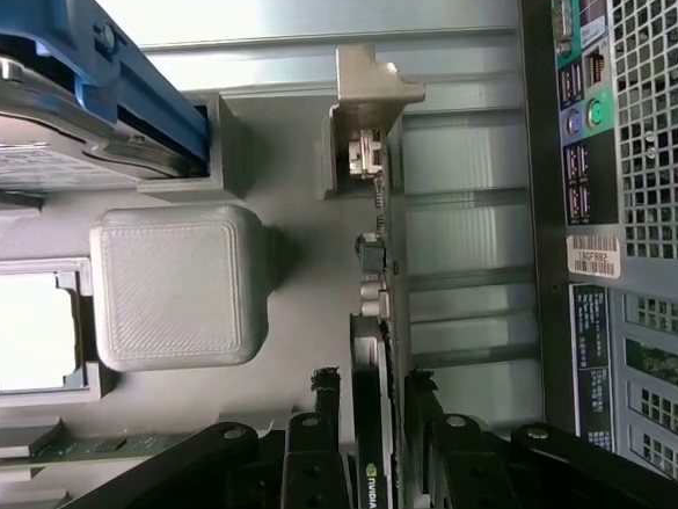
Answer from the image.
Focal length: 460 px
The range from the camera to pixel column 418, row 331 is 22.5 cm.
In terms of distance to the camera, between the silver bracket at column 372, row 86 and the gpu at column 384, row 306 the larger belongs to the gpu.
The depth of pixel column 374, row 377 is 14.3 cm.
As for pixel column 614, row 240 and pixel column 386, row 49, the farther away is pixel column 386, row 49.
